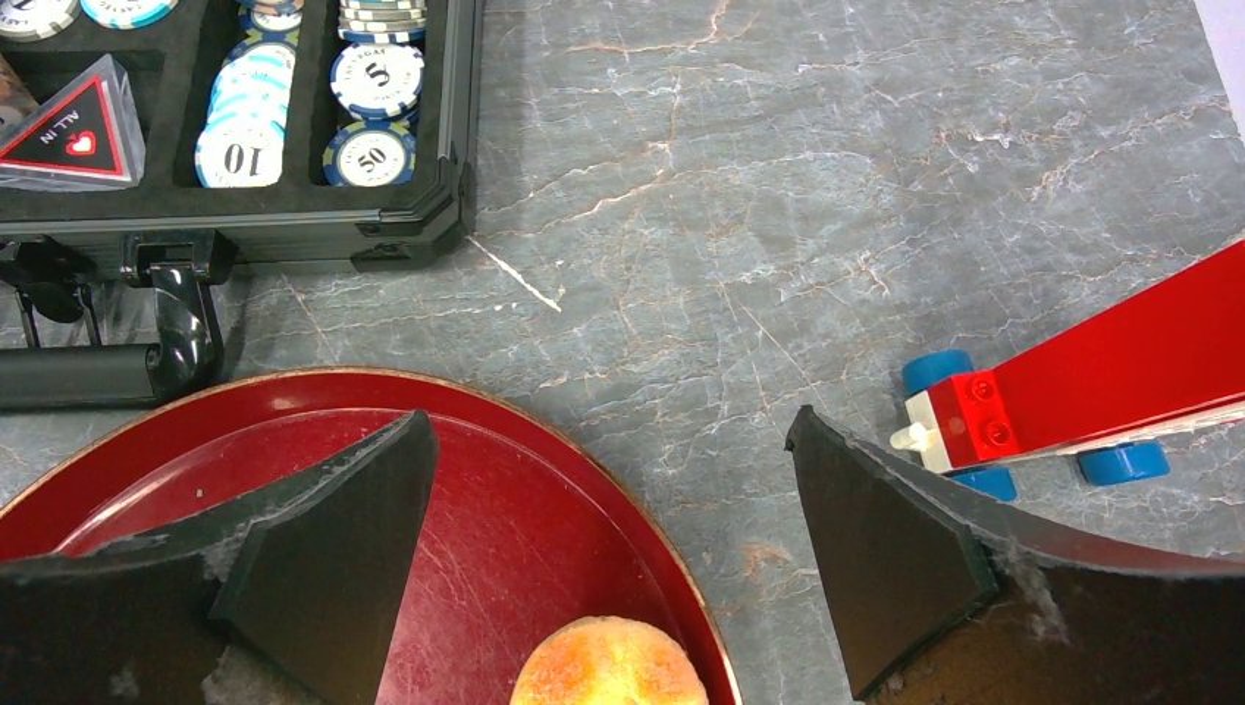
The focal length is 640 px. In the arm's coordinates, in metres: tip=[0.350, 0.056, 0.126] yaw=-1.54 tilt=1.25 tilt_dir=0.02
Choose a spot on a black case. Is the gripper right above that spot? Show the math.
Black case: at (426, 221)
Going straight down, the gripper lands at: (609, 487)
Gap right in the image ~ -0.073 m
Gap up in the image ~ 0.099 m
Image right, in the arm's axes = (cos(yaw), sin(yaw)) = (cos(-1.54), sin(-1.54)) = (0.031, -1.000)
Image up, in the arm's axes = (-sin(yaw), cos(yaw)) = (1.000, 0.031)
Move = gap right * image right + gap up * image up = -0.073 * (0.031, -1.000) + 0.099 * (1.000, 0.031) = (0.097, 0.076) m
Goal = tip + move = (0.350, 0.056) + (0.097, 0.076) = (0.447, 0.132) m
Distance to move = sqrt(0.097**2 + 0.076**2) = 0.123 m
Lined up (within 0.02 m)? 0.123 >= 0.02, so no
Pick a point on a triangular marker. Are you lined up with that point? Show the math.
Triangular marker: at (66, 129)
Going straight down, the gripper lands at: (609, 487)
Gap right in the image ~ -0.219 m
Gap up in the image ~ 0.136 m
Image right, in the arm's axes = (cos(yaw), sin(yaw)) = (cos(-1.54), sin(-1.54)) = (0.031, -1.000)
Image up, in the arm's axes = (-sin(yaw), cos(yaw)) = (1.000, 0.031)
Move = gap right * image right + gap up * image up = -0.219 * (0.031, -1.000) + 0.136 * (1.000, 0.031) = (0.129, 0.223) m
Goal = tip + move = (0.350, 0.056) + (0.129, 0.223) = (0.479, 0.279) m
Distance to move = sqrt(0.129**2 + 0.223**2) = 0.258 m
Lined up (within 0.02 m)? 0.258 >= 0.02, so no
